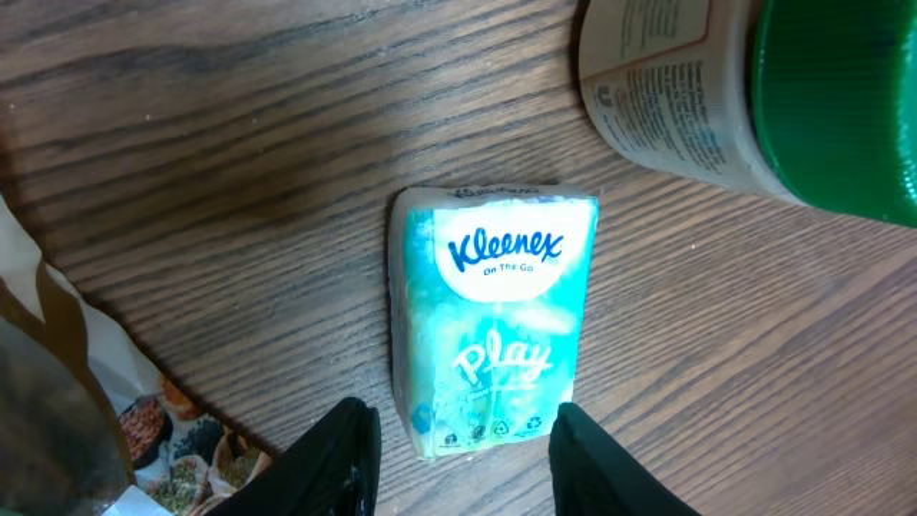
[request] Which fits the blank to make this false, farther from or closer to: 'the teal Kleenex pack at pixel <489, 242> is ___ the camera than the green lid at pixel <836, 48>'?
[1] closer to [2] farther from
[reply] 1
[request] Viewed upside down, would the green lid at pixel <836, 48> look higher in the photo than the teal Kleenex pack at pixel <489, 242>?
[1] yes [2] no
[reply] 2
[request] If the image were mistakenly rotated 180 degrees, which side of centre would the green lid at pixel <836, 48> land on, left or right?
[1] right [2] left
[reply] 2
[request] If the teal Kleenex pack at pixel <489, 242> and the green lid at pixel <836, 48> got mixed up and traded places, where would the green lid at pixel <836, 48> sit relative to the teal Kleenex pack at pixel <489, 242> afterward, right or left?
[1] right [2] left
[reply] 2
[request] With two side-by-side cameras at this spot, which would have the bigger pixel offset between views: the teal Kleenex pack at pixel <489, 242> or the green lid at pixel <836, 48>?
[1] the teal Kleenex pack [2] the green lid
[reply] 2
